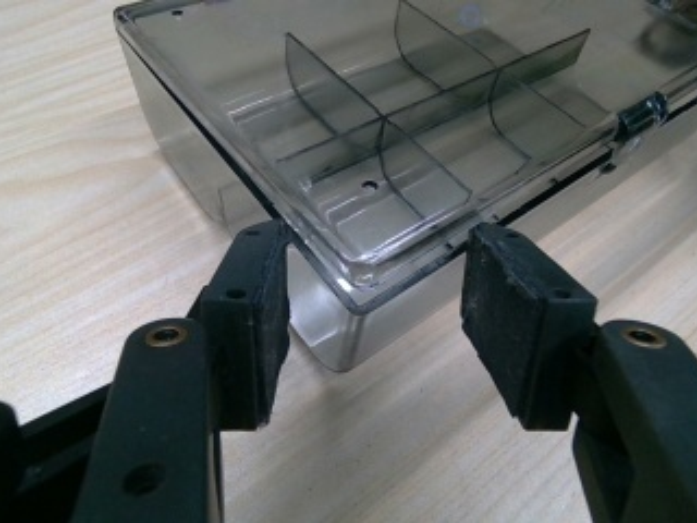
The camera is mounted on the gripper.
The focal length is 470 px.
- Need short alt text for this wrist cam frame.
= Black gripper at a clear plastic case's corner
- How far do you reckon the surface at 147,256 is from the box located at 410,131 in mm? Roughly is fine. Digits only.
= 103
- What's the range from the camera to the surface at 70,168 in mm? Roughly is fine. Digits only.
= 171
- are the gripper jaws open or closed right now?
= Open
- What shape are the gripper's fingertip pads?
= They're chunky, angular blocks with flat inner faces.
